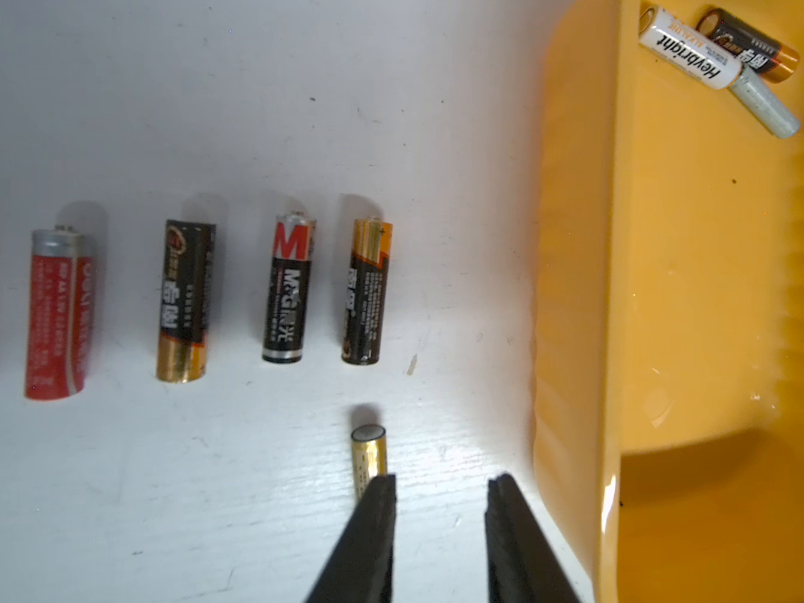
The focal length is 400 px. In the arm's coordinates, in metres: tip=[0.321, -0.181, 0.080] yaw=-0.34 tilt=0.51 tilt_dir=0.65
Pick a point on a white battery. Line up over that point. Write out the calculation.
White battery: pixel (667, 36)
Where the gripper would land: (395, 390)
Offset right in the picture ~ 0.112 m
Offset up in the picture ~ 0.135 m
Picture right, in the arm's axes = (cos(yaw), sin(yaw)) = (cos(-0.34), sin(-0.34)) = (0.943, -0.333)
Picture up, in the arm's axes = (-sin(yaw), cos(yaw)) = (0.333, 0.943)
Move = offset right * picture right + offset up * picture up = 0.112 * (0.943, -0.333) + 0.135 * (0.333, 0.943) = (0.151, 0.090) m
Target = tip + move = (0.321, -0.181) + (0.151, 0.090) = (0.472, -0.091) m
Length of the move = sqrt(0.151**2 + 0.090**2) = 0.176 m
Already lined up (within 0.02 m)? 0.176 >= 0.02, so no
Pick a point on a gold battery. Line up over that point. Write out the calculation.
Gold battery: pixel (368, 438)
Where the gripper would land: (395, 390)
Offset right in the picture ~ -0.011 m
Offset up in the picture ~ -0.013 m
Picture right, in the arm's axes = (cos(yaw), sin(yaw)) = (cos(-0.34), sin(-0.34)) = (0.943, -0.333)
Picture up, in the arm's axes = (-sin(yaw), cos(yaw)) = (0.333, 0.943)
Move = offset right * picture right + offset up * picture up = -0.011 * (0.943, -0.333) + (-0.013) * (0.333, 0.943) = (-0.015, -0.009) m
Target = tip + move = (0.321, -0.181) + (-0.015, -0.009) = (0.306, -0.190) m
Length of the move = sqrt((-0.015)**2 + (-0.009)**2) = 0.017 m
Already lined up (within 0.02 m)? 0.017 < 0.02, so yes
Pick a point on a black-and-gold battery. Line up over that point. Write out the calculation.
Black-and-gold battery: pixel (188, 256)
Where the gripper would land: (395, 390)
Offset right in the picture ~ -0.067 m
Offset up in the picture ~ 0.052 m
Picture right, in the arm's axes = (cos(yaw), sin(yaw)) = (cos(-0.34), sin(-0.34)) = (0.943, -0.333)
Picture up, in the arm's axes = (-sin(yaw), cos(yaw)) = (0.333, 0.943)
Move = offset right * picture right + offset up * picture up = -0.067 * (0.943, -0.333) + 0.052 * (0.333, 0.943) = (-0.046, 0.071) m
Target = tip + move = (0.321, -0.181) + (-0.046, 0.071) = (0.275, -0.110) m
Length of the move = sqrt((-0.046)**2 + 0.071**2) = 0.085 m
Already lined up (within 0.02 m)? 0.085 >= 0.02, so no
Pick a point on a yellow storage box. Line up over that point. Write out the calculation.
Yellow storage box: pixel (759, 273)
Where the gripper would land: (395, 390)
Offset right in the picture ~ 0.184 m
Offset up in the picture ~ 0.040 m
Picture right, in the arm's axes = (cos(yaw), sin(yaw)) = (cos(-0.34), sin(-0.34)) = (0.943, -0.333)
Picture up, in the arm's axes = (-sin(yaw), cos(yaw)) = (0.333, 0.943)
Move = offset right * picture right + offset up * picture up = 0.184 * (0.943, -0.333) + 0.040 * (0.333, 0.943) = (0.187, -0.024) m
Target = tip + move = (0.321, -0.181) + (0.187, -0.024) = (0.508, -0.205) m
Length of the move = sqrt(0.187**2 + (-0.024)**2) = 0.189 m
Already lined up (within 0.02 m)? 0.189 >= 0.02, so no
